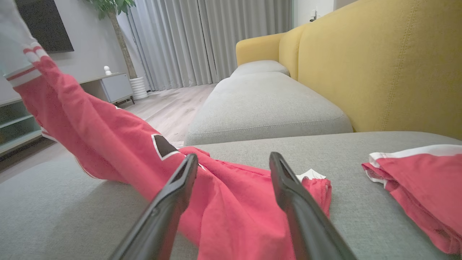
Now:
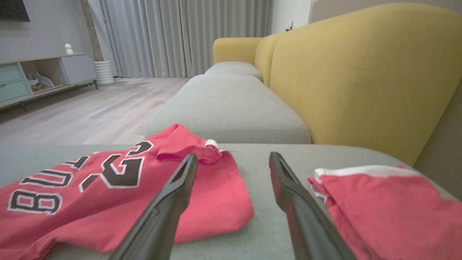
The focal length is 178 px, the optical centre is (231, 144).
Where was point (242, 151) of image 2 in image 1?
[283, 144]
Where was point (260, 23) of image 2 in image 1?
[280, 19]
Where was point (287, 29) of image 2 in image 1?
[311, 19]
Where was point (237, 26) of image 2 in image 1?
[257, 26]
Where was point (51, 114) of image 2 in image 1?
hidden
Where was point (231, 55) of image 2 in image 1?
[254, 55]
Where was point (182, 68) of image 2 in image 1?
[207, 75]
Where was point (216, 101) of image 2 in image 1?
[248, 100]
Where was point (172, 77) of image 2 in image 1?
[199, 85]
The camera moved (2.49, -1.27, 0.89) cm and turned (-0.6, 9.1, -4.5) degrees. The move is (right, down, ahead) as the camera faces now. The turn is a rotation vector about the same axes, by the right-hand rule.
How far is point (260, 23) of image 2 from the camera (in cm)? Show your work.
Same point in image 1: (280, 19)
Lens distortion: small
Without the rotation = (280, 19) rotated by (0.6, -9.1, 4.5) degrees = (260, 24)
Shift in y = 24 − 23 = 1 px, too small to triangulate
Depth ≈ 303.0 cm
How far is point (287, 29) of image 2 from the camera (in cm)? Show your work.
Same point in image 1: (311, 19)
Lens distortion: small
Without the rotation = (311, 19) rotated by (0.6, -9.1, 4.5) degrees = (288, 29)
Shift in x = 288 − 287 = 1 px, too small to triangulate
Depth ≈ 203.7 cm
